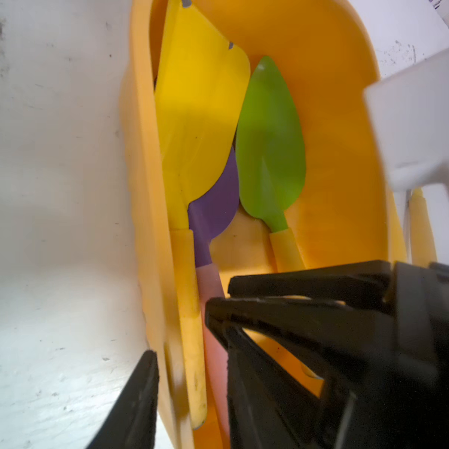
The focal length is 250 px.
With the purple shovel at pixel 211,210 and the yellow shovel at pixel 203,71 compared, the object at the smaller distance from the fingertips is the purple shovel.
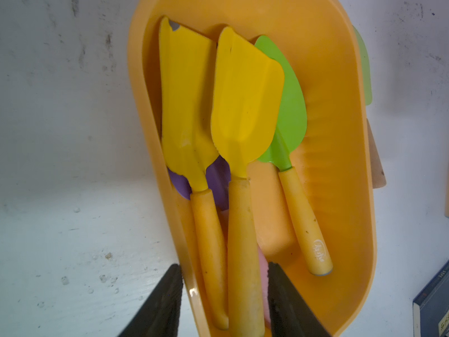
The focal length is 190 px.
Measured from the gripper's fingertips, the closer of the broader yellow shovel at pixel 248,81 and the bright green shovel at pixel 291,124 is the broader yellow shovel.
